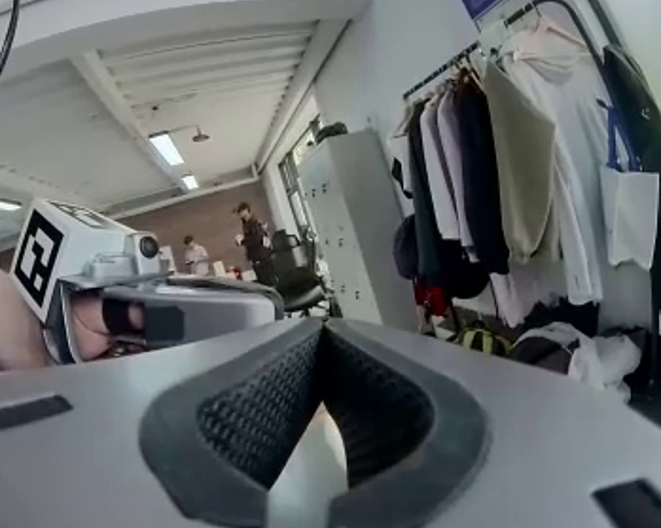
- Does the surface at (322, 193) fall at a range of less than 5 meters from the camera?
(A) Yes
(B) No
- (A) Yes
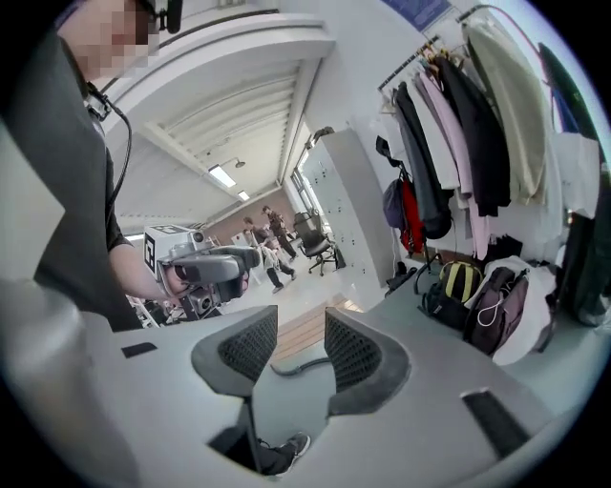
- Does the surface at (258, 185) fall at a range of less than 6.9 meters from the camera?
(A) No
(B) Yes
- (B) Yes
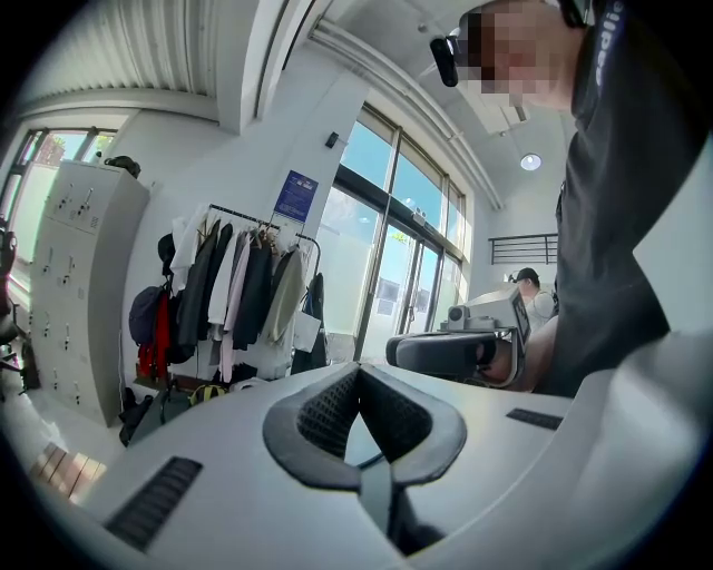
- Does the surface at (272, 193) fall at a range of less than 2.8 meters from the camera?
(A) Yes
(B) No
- (A) Yes
